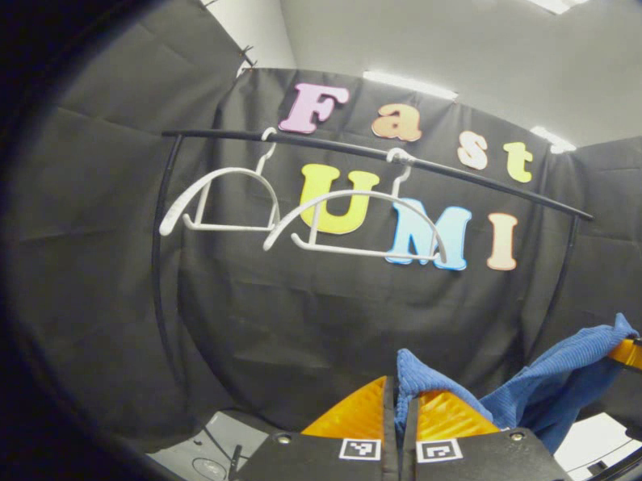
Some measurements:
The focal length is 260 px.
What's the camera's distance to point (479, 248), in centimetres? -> around 101.2 cm
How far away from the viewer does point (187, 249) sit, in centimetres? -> around 99.3 cm
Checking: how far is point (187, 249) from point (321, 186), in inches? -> around 25.9 in
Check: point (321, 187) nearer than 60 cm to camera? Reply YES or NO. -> NO
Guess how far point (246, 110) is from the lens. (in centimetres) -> around 108.9 cm
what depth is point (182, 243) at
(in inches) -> around 39.0 in
